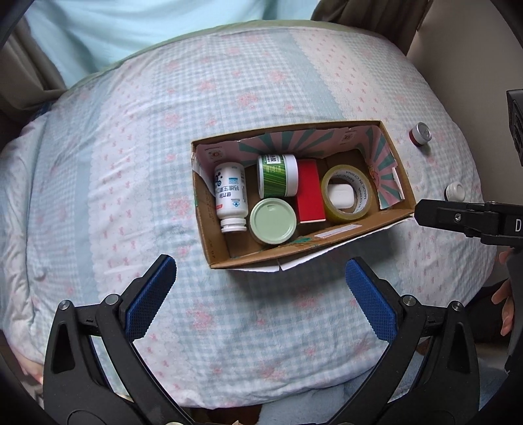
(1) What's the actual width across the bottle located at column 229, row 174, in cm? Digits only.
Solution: 4.6
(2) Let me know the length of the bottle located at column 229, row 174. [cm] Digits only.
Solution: 10.6
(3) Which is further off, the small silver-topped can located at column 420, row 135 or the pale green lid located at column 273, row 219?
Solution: small silver-topped can
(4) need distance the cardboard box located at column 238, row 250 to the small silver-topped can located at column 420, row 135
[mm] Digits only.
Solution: 481
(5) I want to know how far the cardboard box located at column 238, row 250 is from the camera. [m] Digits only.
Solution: 0.313
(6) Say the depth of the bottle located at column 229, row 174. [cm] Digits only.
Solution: 29.8
